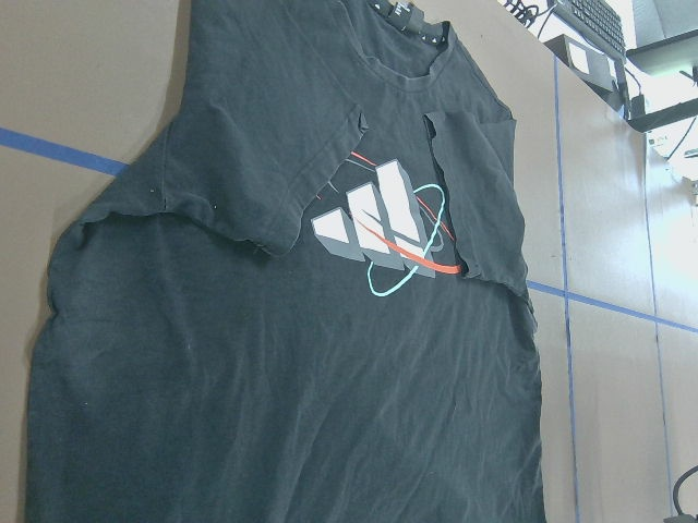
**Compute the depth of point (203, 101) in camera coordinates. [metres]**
Maybe 0.357 m.

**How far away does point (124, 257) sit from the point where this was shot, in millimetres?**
About 318 mm from the camera.

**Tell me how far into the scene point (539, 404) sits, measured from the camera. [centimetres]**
Roughly 62.7 cm.

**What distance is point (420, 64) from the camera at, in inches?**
Somewhere near 22.3 in.

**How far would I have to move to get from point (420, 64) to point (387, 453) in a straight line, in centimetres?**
Around 41.0 cm, point to point.

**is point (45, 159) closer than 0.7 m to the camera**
Yes

